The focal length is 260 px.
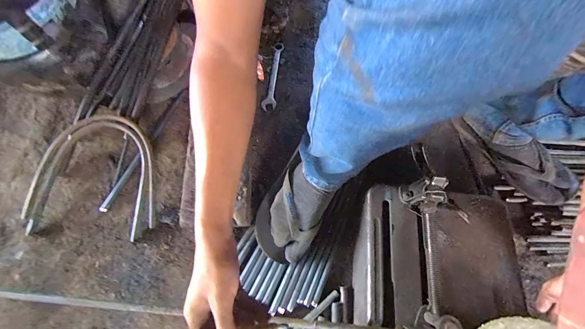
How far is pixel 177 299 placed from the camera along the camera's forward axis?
0.467 meters

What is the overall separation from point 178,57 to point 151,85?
0.089m

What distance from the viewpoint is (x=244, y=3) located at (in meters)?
0.267

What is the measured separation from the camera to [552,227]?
1.664ft

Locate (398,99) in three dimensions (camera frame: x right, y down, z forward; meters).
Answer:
(0.053, -0.033, 0.132)

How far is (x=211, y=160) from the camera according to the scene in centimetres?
30.7

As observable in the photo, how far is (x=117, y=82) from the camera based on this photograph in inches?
22.89

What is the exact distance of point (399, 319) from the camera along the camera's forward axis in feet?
1.323

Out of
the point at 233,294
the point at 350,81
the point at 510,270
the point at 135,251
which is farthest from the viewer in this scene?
the point at 135,251

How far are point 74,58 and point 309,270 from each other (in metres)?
0.647

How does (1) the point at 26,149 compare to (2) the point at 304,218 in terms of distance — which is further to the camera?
(1) the point at 26,149

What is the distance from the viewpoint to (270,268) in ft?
1.572

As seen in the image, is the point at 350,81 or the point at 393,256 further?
the point at 393,256

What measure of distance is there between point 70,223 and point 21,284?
123mm

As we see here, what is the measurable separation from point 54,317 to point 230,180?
0.422 metres

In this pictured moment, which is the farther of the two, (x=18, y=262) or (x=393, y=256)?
(x=18, y=262)

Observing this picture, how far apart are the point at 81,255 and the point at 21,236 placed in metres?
0.133

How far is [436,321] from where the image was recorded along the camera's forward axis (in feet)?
1.229

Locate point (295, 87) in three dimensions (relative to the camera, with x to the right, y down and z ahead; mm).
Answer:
(8, -197, 670)

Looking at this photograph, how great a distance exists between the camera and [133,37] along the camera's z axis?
23.35 inches

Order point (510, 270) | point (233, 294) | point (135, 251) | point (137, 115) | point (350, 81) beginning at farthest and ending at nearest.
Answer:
point (137, 115) > point (135, 251) > point (510, 270) > point (233, 294) > point (350, 81)

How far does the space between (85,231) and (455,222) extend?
0.690 meters

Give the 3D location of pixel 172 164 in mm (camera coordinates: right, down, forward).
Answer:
(-256, -1, 559)
